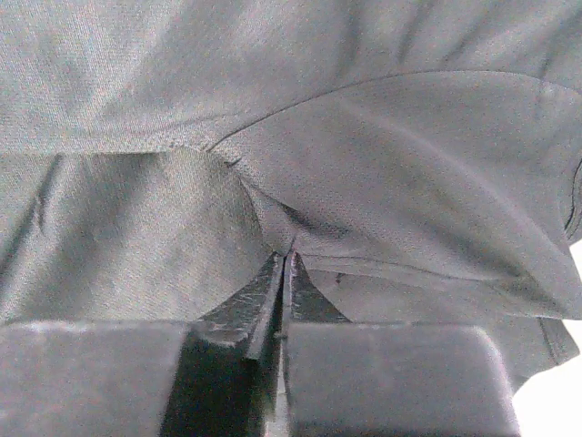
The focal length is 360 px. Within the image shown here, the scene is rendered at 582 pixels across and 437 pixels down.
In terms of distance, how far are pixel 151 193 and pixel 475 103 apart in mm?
140

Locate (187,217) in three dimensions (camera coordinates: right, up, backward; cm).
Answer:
(-4.5, 0.0, -14.6)

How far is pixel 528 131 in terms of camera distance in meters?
0.162

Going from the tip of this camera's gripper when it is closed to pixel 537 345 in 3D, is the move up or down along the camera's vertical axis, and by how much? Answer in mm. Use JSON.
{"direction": "down", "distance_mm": 56}

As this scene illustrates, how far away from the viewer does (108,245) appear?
14.2cm

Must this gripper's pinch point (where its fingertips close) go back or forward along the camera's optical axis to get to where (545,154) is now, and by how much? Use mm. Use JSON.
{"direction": "forward", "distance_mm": 20}

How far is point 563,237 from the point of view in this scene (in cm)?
17.9

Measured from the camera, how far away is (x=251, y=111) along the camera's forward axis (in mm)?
131

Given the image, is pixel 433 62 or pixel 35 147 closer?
pixel 35 147

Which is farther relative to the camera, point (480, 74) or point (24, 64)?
point (480, 74)

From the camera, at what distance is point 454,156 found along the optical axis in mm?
156

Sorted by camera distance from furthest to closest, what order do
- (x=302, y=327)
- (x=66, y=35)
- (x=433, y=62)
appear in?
(x=433, y=62)
(x=66, y=35)
(x=302, y=327)

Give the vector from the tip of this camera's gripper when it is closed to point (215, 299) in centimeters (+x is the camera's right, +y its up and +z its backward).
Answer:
(-3.2, -1.9, -1.2)

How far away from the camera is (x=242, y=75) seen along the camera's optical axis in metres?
0.126

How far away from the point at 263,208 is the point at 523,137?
0.124 metres

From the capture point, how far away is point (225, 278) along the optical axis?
15.9 cm

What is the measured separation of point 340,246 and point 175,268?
0.071 m

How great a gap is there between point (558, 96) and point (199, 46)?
6.13 inches

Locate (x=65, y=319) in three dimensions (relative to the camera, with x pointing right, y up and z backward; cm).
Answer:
(-9.5, -4.1, -14.4)

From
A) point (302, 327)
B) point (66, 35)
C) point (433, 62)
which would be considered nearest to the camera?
point (302, 327)

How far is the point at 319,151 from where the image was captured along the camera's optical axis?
0.458 feet

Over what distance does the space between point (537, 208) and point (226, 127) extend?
15.3cm

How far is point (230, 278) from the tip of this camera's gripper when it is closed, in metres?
0.028

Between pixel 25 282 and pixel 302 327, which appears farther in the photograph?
pixel 25 282

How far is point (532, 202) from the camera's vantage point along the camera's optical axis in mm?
174

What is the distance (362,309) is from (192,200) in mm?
99

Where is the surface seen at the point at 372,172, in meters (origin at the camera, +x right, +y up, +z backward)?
(0.030, 0.018, -0.145)
